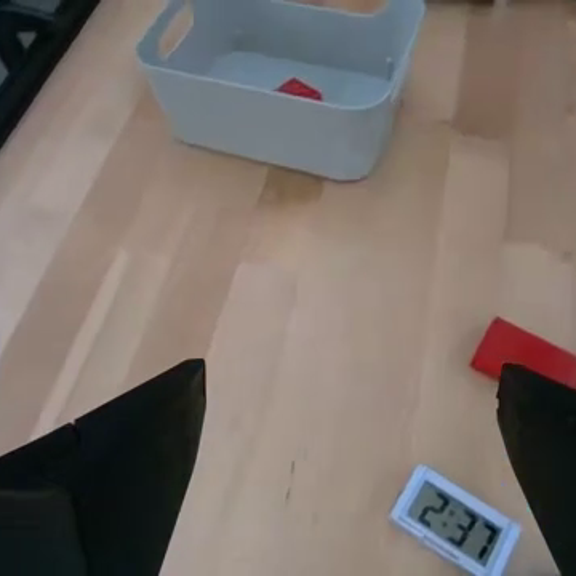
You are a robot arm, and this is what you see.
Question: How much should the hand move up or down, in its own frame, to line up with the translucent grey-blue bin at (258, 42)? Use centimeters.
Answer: 11.1 cm up

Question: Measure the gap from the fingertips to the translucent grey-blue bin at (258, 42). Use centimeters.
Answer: ~44.9 cm

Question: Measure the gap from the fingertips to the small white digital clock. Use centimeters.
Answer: ~21.7 cm

